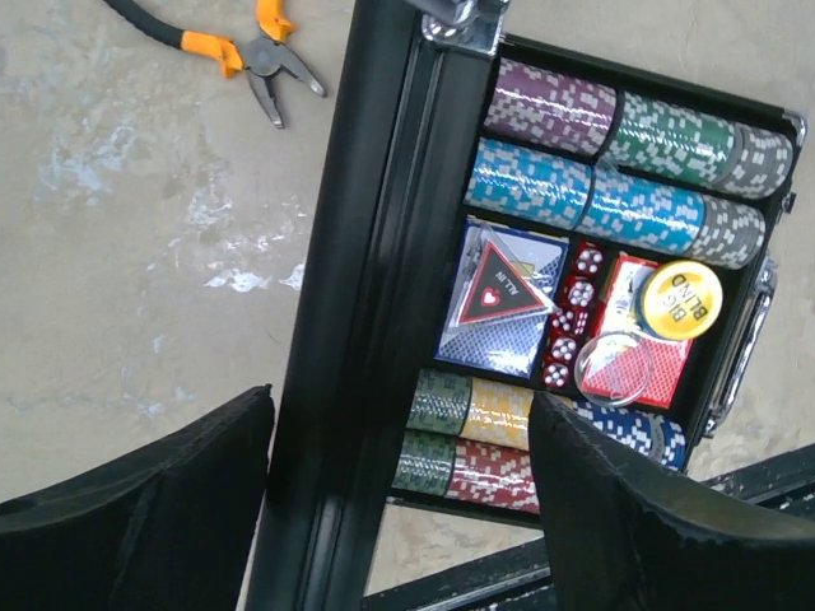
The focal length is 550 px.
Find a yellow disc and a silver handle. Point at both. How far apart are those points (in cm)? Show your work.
Yellow disc: at (679, 302), depth ≈ 33.4 cm
Silver handle: at (762, 299), depth ≈ 37.1 cm
Offset in the image plane ≈ 7.4 cm
Depth offset = 37.1 − 33.4 = 3.7 cm
Straight-line distance = √(offset in the image plane² + depth offset²) = √(7.4² + 3.7²) = 8.3 cm
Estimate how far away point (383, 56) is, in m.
0.105
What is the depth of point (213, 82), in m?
0.329
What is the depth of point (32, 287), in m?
0.352
